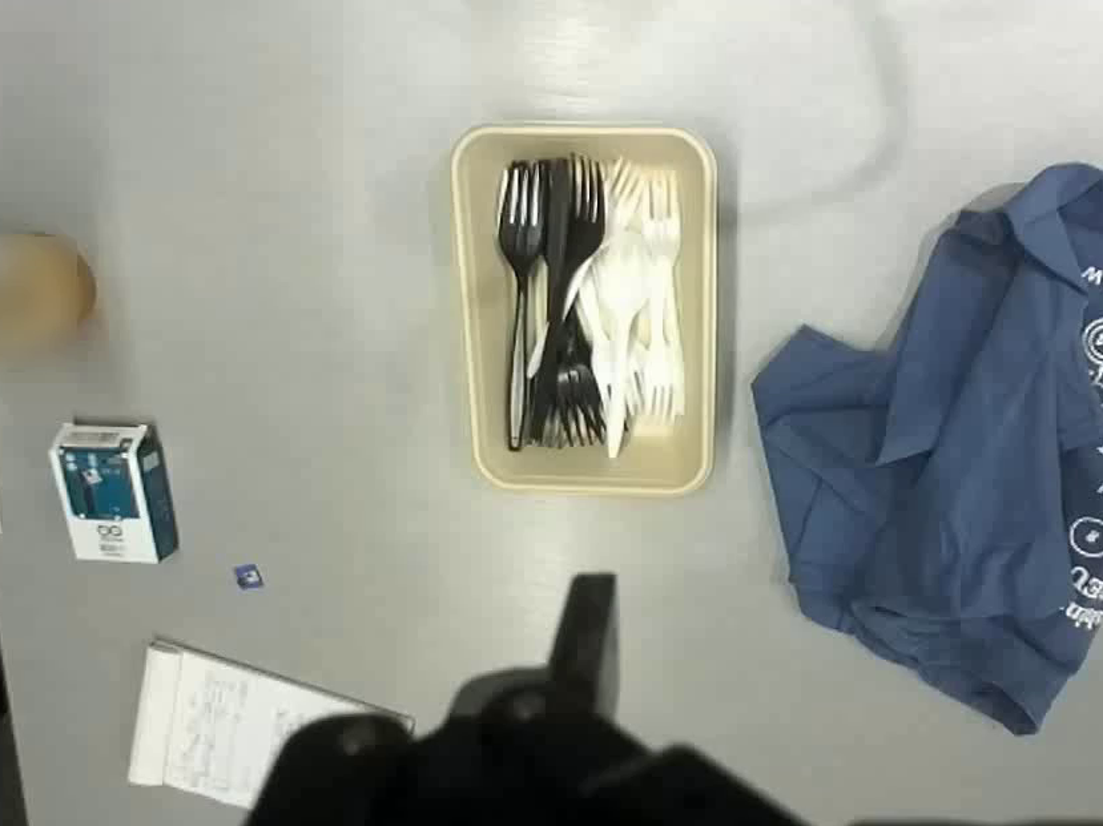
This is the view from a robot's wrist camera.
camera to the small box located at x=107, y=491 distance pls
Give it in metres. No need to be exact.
0.68 m

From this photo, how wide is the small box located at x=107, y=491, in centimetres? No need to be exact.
8 cm

